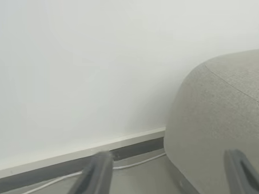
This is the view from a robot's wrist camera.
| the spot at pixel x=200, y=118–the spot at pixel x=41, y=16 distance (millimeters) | 331 |
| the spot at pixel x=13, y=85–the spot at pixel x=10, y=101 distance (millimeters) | 37 |
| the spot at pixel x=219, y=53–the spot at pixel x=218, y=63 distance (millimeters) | 241 |
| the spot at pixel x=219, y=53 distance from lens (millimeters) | 762 |
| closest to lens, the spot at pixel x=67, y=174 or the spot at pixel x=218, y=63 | spot at pixel x=218, y=63 |
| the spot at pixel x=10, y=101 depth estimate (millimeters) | 584 |
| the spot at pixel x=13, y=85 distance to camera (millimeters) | 570 |
